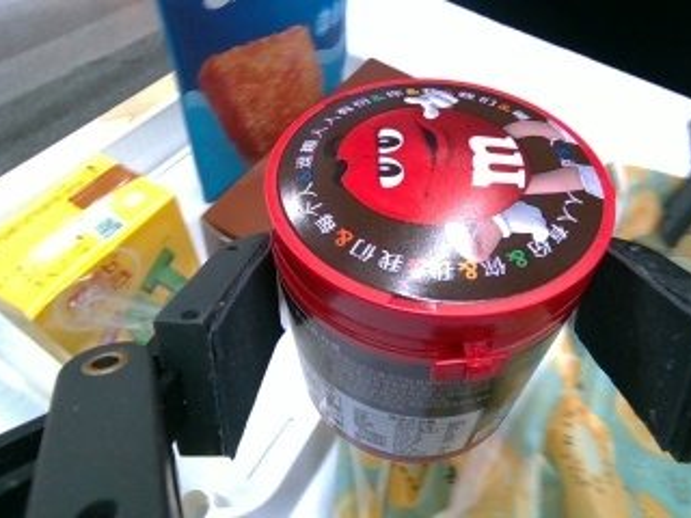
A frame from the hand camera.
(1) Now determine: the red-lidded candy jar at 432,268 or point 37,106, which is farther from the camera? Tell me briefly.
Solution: Point 37,106 is farther.
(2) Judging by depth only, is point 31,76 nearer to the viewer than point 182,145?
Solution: nope
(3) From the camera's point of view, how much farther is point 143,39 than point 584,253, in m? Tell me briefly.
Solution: It's 1.504 m farther away.
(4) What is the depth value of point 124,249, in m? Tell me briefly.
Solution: It's roughly 0.170 m from the lens.
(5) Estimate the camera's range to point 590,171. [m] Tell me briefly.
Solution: 0.079 m, roughly.
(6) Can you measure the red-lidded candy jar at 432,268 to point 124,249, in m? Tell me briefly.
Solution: It's about 0.136 m.
